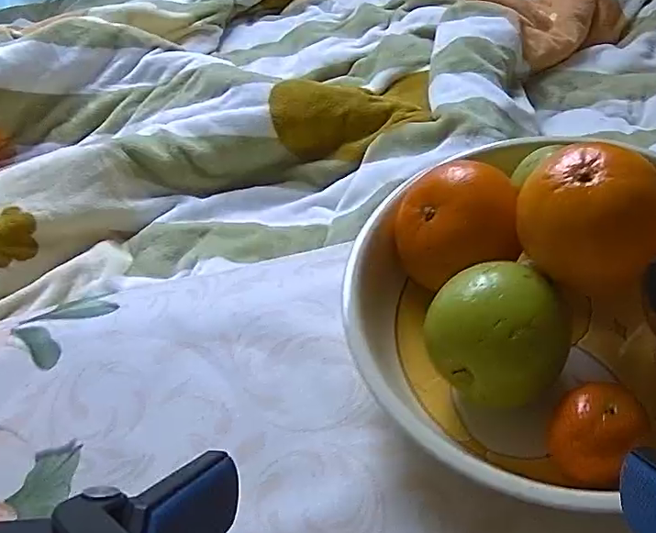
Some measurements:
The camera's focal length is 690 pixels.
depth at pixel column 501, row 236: 25.7 centimeters
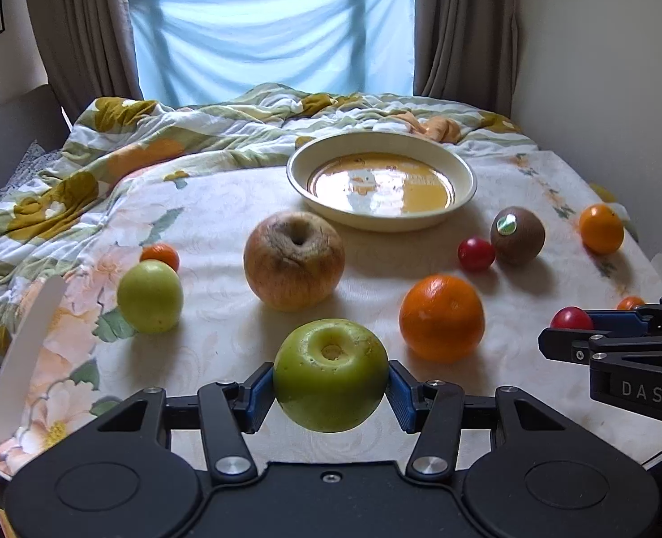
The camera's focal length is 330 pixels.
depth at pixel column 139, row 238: 31.5 centimeters
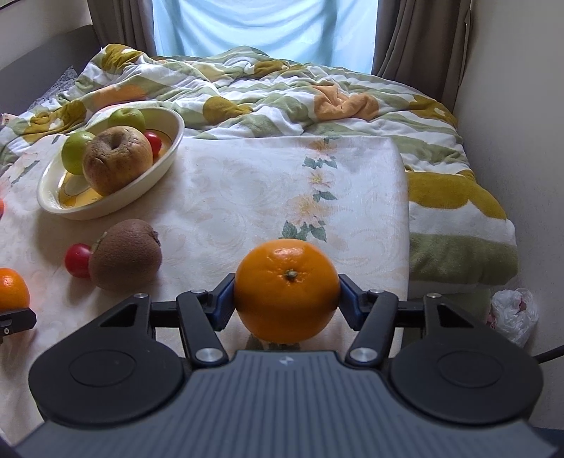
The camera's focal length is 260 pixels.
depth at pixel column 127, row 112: 26.1 centimeters
